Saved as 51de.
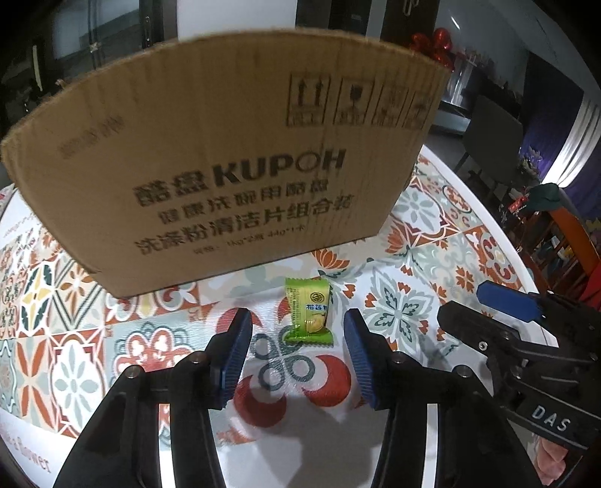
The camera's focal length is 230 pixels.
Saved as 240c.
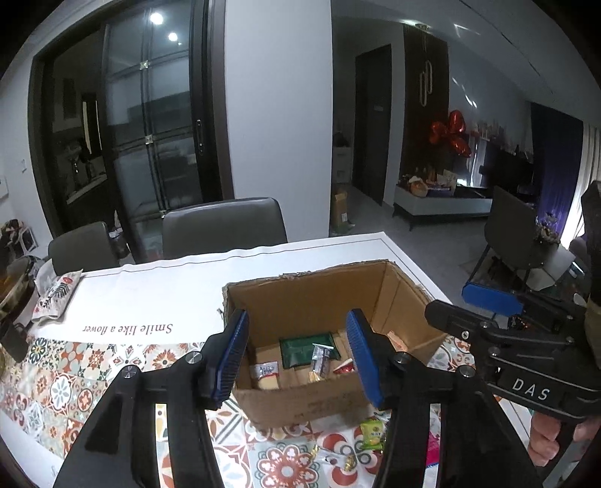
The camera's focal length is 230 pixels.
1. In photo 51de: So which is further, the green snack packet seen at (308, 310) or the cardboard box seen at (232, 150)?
The green snack packet.
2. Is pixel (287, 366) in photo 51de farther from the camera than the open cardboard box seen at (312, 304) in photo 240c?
No.
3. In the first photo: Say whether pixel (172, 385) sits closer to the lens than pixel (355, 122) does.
Yes.
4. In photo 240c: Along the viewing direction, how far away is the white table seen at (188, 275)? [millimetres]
537 mm.
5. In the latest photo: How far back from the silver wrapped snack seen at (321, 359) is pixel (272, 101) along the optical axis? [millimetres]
723 mm.
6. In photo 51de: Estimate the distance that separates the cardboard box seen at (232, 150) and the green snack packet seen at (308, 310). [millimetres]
104 mm.
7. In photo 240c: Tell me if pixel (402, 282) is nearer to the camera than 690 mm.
Yes.
